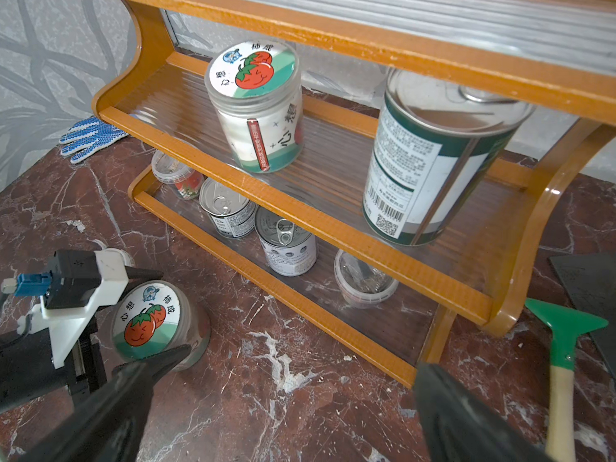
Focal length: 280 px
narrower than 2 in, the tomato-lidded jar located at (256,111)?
no
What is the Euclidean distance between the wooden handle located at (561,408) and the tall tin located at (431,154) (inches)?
About 12.1 in apart.
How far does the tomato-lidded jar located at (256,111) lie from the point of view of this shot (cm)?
Approximately 23.0 cm.
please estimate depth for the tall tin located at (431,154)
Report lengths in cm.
It's 15.1 cm away.
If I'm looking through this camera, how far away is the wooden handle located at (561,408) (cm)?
27.2 cm, roughly.
